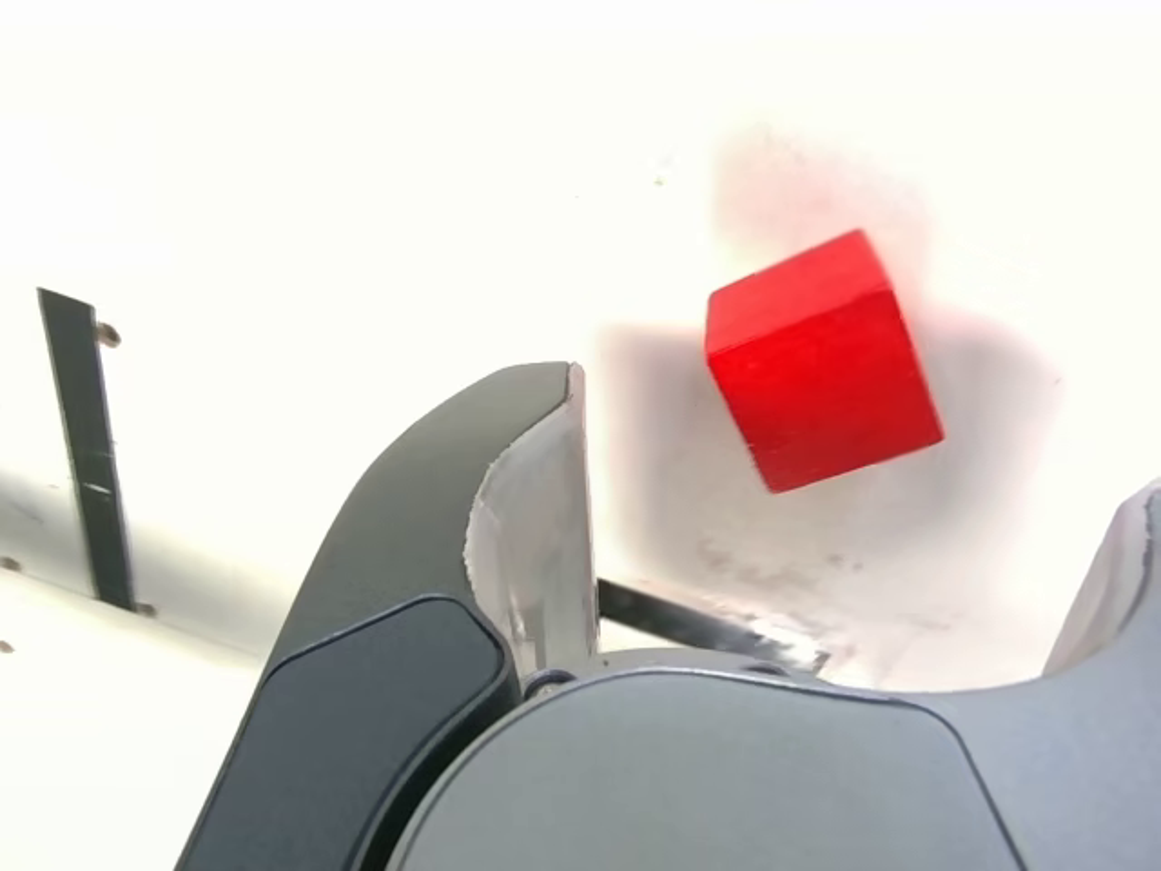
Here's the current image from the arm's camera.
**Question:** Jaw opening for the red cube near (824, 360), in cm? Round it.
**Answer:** 4cm, roughly.

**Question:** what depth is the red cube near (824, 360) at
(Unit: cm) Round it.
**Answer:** Somewhere near 15cm.

